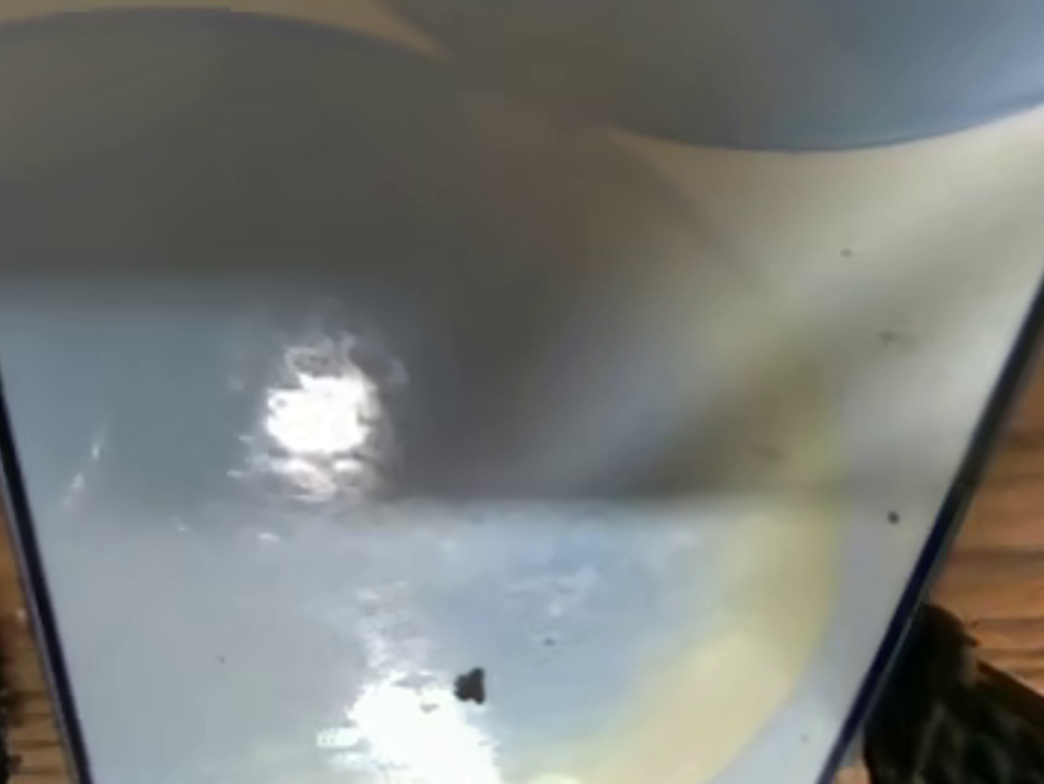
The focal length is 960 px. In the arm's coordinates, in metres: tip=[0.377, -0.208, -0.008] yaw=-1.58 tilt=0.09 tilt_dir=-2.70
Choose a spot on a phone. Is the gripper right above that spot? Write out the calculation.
Phone: at (523, 160)
Going straight down, the gripper lands at: (402, 694)
Error right in the picture ≈ 0.007 m
Error up in the picture ≈ 0.058 m
Picture right, in the arm's axes = (cos(yaw), sin(yaw)) = (cos(-1.58), sin(-1.58)) = (-0.009, -1.000)
Picture up, in the arm's axes = (-sin(yaw), cos(yaw)) = (1.000, -0.009)
Move = error right * picture right + error up * picture up = 0.007 * (-0.009, -1.000) + 0.058 * (1.000, -0.009) = (0.058, -0.008) m
New position = tip + move = (0.377, -0.208) + (0.058, -0.008) = (0.435, -0.216) m
Distance to move = sqrt(0.058^2 + (-0.008)^2) = 0.059 m
Lined up (within 0.02 m)? 0.059 >= 0.02, so no
